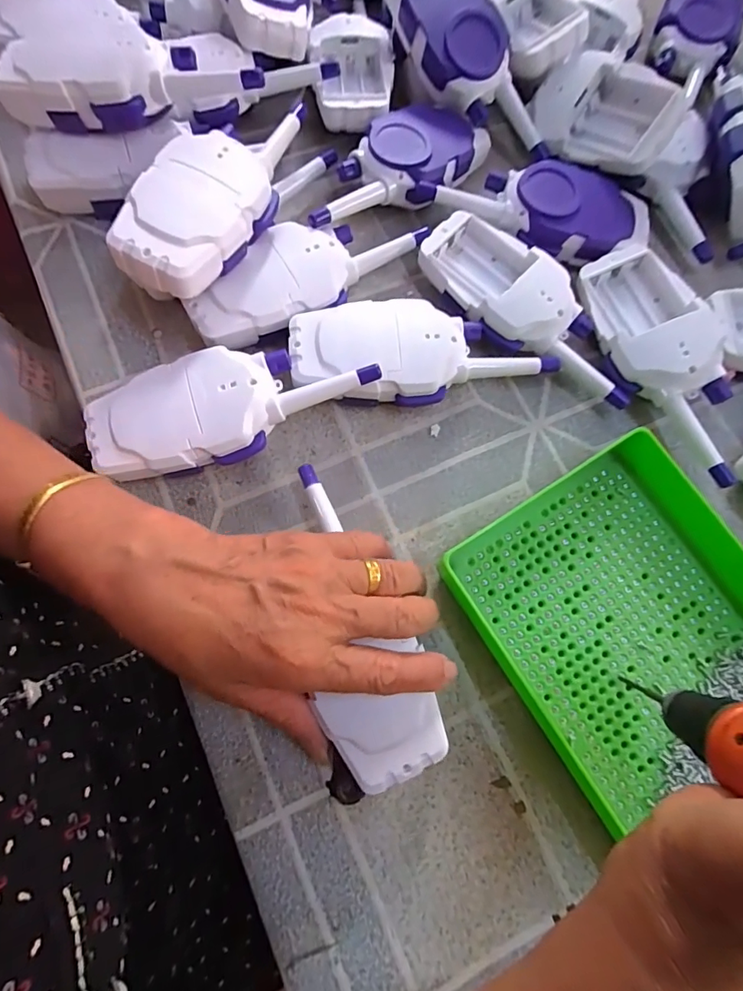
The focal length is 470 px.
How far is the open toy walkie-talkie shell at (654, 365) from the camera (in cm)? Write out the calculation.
Edges: (586, 265), (731, 486)
True size: about 16.3 cm
Size in pixels = sqrt((731 - 586)^2 + (486 - 265)^2) = 264 px
Distance from the camera = focal length * true size / size in pixels = 470 * 16.3 / 264 = 29.0 cm
